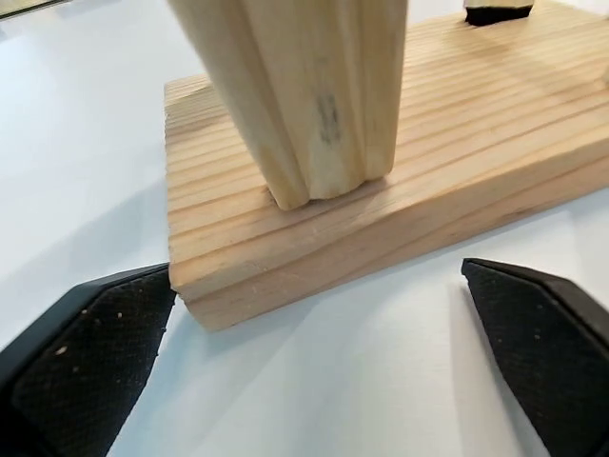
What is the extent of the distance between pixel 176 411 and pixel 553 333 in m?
0.10

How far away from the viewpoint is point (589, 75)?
127mm

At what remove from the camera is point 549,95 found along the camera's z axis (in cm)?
11.8

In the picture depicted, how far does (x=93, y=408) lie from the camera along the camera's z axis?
62mm

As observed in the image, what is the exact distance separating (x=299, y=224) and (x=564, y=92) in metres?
0.13

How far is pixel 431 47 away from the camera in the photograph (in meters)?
0.16

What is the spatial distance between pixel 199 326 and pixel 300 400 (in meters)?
0.04

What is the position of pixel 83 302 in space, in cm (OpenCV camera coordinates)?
(-5.0, 1.2, 6.3)

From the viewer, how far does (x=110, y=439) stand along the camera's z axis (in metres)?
0.07

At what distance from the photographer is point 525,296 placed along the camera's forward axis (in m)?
0.07

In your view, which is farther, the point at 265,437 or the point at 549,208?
the point at 549,208

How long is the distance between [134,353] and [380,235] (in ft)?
0.25

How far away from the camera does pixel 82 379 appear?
0.196ft

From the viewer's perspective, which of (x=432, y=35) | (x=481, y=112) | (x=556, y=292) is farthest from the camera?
(x=432, y=35)

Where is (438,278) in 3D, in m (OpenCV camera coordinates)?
(0.046, 0.011, 0.109)

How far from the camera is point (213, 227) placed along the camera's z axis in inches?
3.55

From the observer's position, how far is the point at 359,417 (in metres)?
0.08

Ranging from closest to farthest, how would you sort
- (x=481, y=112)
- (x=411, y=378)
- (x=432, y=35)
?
1. (x=411, y=378)
2. (x=481, y=112)
3. (x=432, y=35)

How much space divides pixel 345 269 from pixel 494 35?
17.3 centimetres

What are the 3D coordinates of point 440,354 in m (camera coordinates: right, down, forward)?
(0.039, 0.033, 0.091)

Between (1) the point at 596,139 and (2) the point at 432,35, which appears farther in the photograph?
(2) the point at 432,35

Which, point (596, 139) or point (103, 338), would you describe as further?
point (596, 139)
